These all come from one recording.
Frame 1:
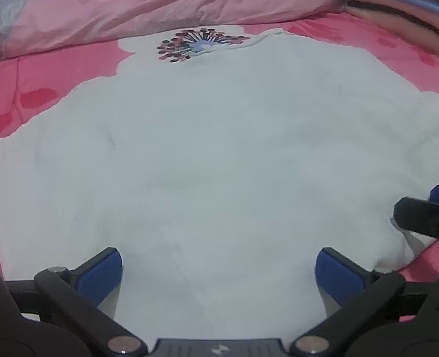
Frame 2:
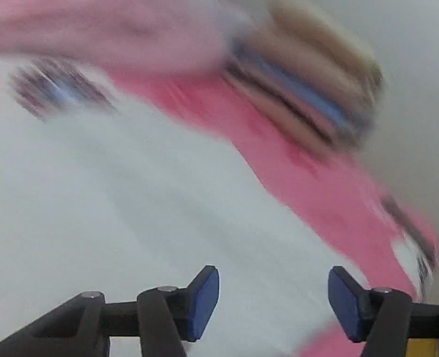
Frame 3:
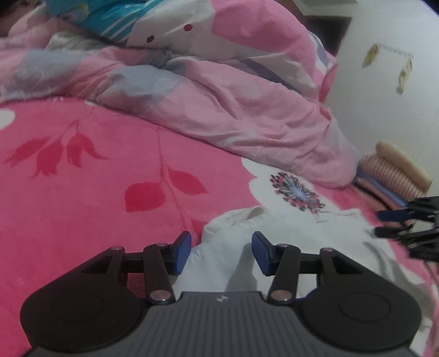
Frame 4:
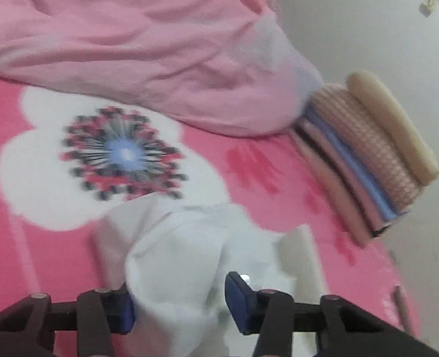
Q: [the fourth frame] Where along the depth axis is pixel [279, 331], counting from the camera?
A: Its depth is about 7.4 centimeters.
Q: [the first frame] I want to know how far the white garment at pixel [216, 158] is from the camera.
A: Roughly 21.1 centimeters.
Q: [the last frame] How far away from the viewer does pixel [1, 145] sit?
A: Estimated at 19.1 centimeters.
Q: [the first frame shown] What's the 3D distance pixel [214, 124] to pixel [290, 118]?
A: It's about 6.1 centimeters.
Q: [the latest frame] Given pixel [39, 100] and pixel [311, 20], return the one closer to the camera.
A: Pixel [39, 100], by the look of it.
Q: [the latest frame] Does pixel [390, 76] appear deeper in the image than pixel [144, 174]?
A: Yes
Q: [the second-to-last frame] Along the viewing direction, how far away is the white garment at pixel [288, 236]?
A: 18.4 centimeters, roughly.
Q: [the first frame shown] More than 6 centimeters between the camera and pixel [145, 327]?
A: Yes
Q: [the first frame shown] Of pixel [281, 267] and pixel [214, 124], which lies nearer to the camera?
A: Pixel [281, 267] is closer to the camera.
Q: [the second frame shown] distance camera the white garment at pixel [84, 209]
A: It's about 23.7 centimeters away.
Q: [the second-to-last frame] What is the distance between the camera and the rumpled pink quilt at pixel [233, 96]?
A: Roughly 44.4 centimeters.
